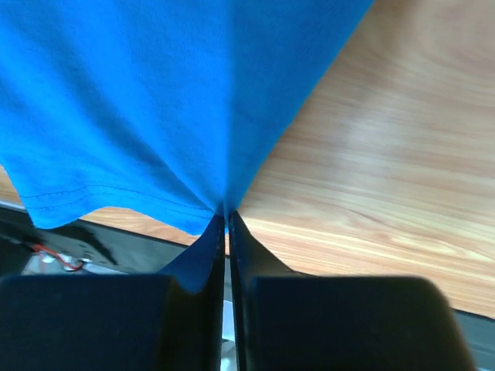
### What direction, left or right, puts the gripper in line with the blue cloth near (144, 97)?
left

